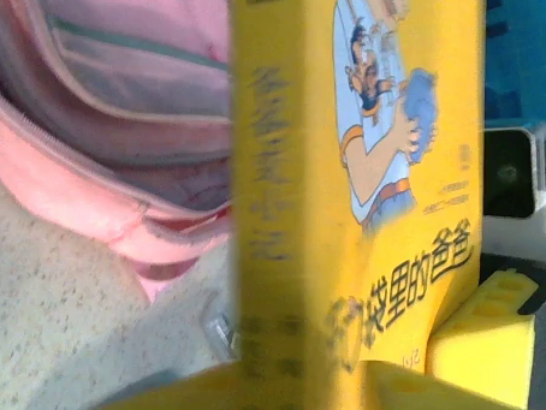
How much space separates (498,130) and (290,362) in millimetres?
164

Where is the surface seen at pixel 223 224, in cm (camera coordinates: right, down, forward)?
(-3.9, 1.5, 37.2)

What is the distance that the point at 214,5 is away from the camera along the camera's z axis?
43.8 centimetres

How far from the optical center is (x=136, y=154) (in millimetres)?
330

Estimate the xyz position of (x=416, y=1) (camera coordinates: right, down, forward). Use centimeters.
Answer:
(4.0, -5.6, 12.8)

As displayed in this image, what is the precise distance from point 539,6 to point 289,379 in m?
0.765

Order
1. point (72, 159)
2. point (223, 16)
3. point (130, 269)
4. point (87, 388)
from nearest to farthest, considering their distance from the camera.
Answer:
point (72, 159)
point (87, 388)
point (130, 269)
point (223, 16)

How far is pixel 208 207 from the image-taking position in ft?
1.176

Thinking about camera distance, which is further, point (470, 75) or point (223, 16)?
point (223, 16)

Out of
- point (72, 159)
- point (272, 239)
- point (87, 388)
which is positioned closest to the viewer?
point (272, 239)

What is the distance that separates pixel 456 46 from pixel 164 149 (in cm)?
23.8

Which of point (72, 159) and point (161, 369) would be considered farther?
point (161, 369)

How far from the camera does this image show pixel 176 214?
32.7cm

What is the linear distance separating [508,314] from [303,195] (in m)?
0.109

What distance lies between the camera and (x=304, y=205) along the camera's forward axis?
7.9 centimetres

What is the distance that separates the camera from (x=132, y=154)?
1.077ft

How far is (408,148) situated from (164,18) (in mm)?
300

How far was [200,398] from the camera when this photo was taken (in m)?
0.074

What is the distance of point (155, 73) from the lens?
1.120 ft

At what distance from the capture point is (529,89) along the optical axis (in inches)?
26.05

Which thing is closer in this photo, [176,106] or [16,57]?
[16,57]

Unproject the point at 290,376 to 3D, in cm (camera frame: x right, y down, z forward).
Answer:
(0.3, 2.9, 7.8)

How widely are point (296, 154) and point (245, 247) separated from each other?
1.8 centimetres
